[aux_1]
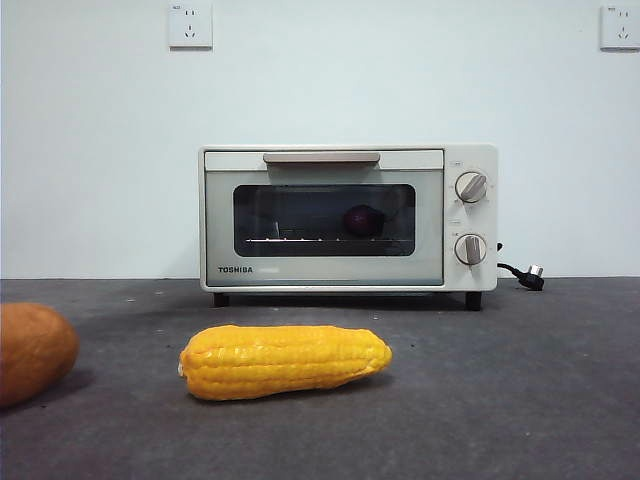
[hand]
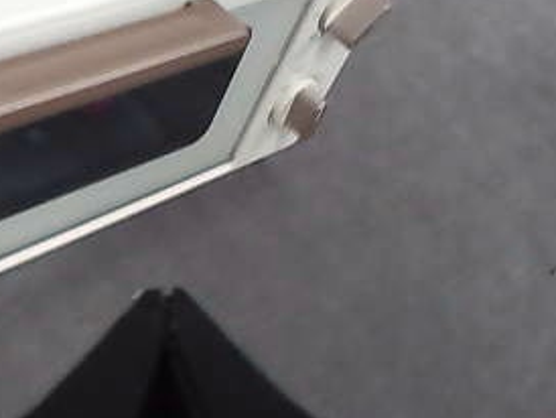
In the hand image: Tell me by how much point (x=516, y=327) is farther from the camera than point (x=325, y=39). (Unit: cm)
~9.9 centimetres
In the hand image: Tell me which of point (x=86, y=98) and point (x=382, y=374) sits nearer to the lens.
point (x=86, y=98)
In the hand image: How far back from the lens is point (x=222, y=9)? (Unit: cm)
~38.3 centimetres
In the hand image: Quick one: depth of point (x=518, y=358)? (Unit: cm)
~58.5 centimetres
